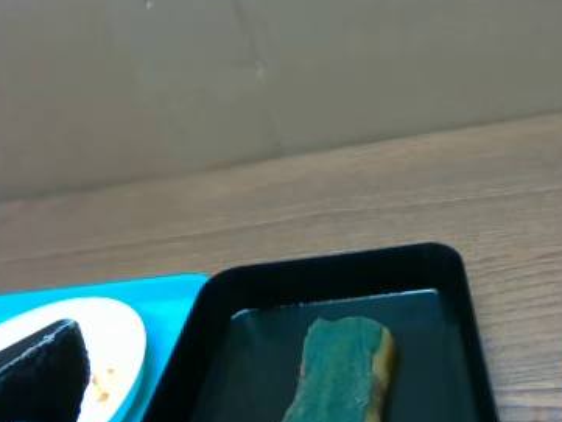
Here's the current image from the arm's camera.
Q1. Along the image's horizontal axis, which side of the plate at (109, 323) do the jaws fall on?
A) left B) right
A1. B)

Q2. Considering only straight-line distance, is the sponge more than 13 inches from the gripper's fingertips?
A) No B) Yes
A2. A)

Q3. Toward the black tray at (224, 391), does the plate at (109, 323) need to move up or down in the image?
A) down B) up
A3. A)

Q4. With the black tray at (224, 391) as the goal, is the required motion of the sponge to the left or to the right in the image?
A) right B) left
A4. B)

Q5. With a forward move of 4 inches, do the fingertips end up beyond where they'd be level with the black tray at (224, 391)?
A) No B) Yes
A5. A)

